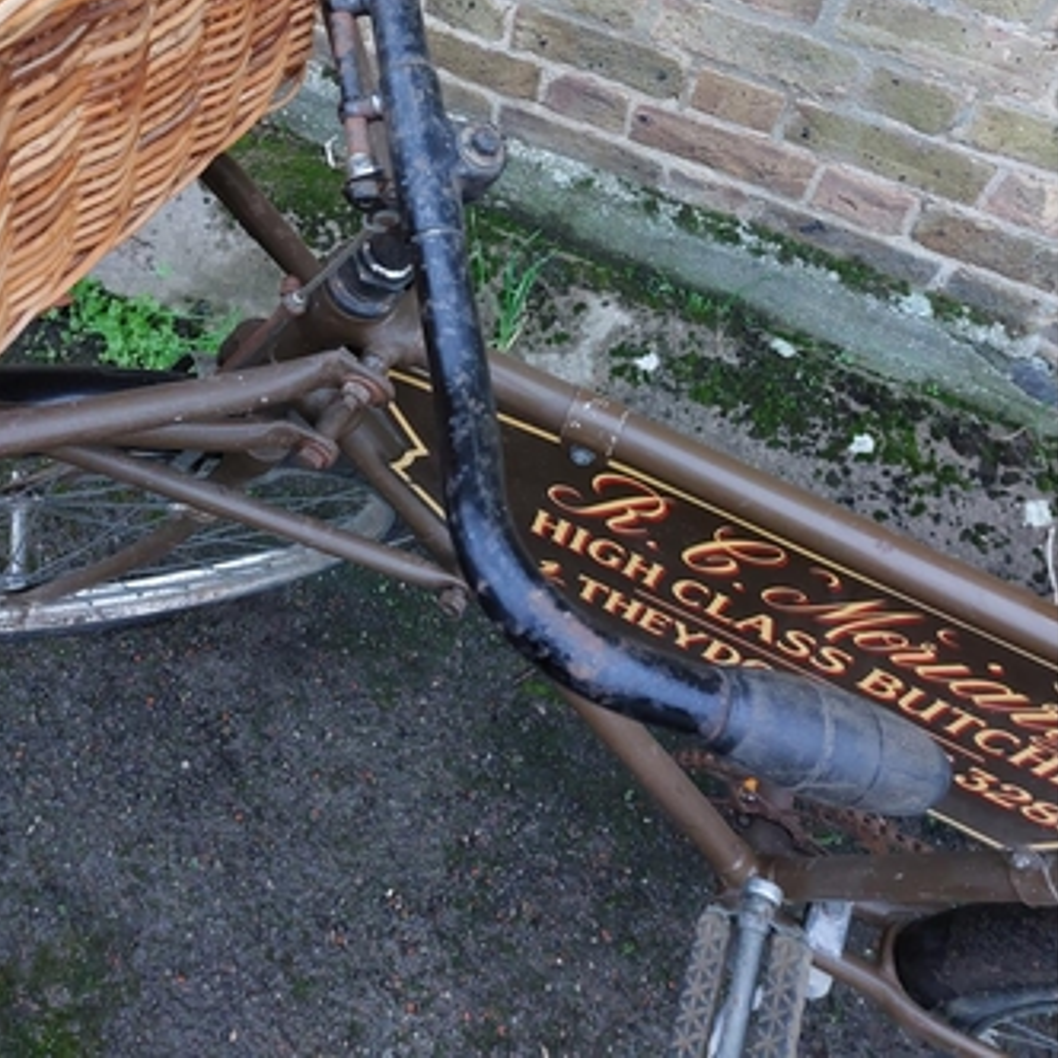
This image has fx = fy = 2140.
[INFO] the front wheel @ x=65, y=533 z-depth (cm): 172.3
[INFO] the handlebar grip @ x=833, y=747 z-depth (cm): 84.9
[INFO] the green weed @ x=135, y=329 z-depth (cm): 184.0
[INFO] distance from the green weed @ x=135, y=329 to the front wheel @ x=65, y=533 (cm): 20.2
